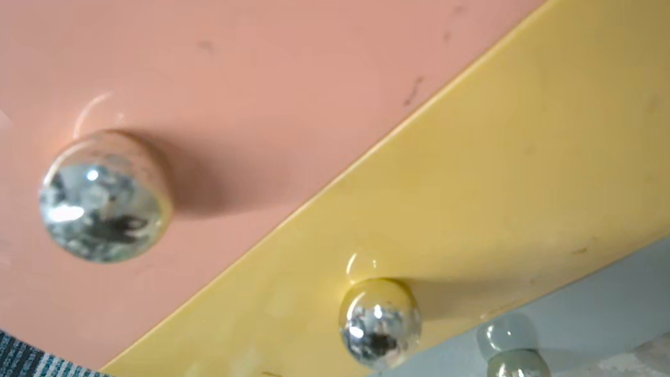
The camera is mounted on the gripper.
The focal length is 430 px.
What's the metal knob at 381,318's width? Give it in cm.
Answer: 1.9 cm
